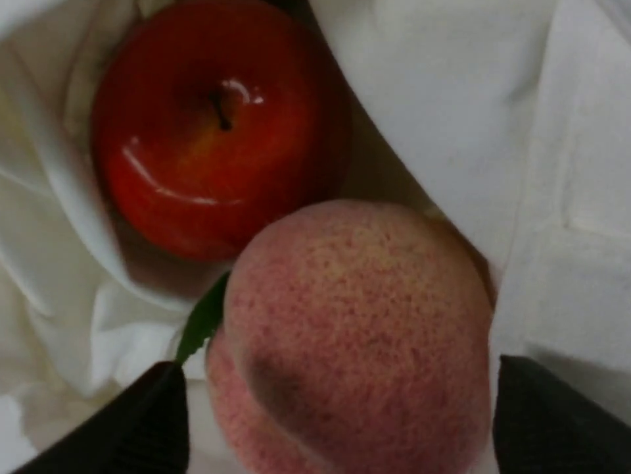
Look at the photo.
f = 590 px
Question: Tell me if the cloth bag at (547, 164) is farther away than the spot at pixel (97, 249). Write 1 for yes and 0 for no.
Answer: 0

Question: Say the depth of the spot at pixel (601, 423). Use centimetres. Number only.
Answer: 8.7

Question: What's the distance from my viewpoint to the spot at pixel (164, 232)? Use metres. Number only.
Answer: 0.156

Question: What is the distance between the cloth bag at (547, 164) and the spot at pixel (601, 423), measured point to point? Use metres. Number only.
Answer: 0.061

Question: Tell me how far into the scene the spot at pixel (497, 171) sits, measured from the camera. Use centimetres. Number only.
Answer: 13.7

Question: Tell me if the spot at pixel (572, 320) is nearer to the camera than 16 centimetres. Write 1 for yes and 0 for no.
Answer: 1

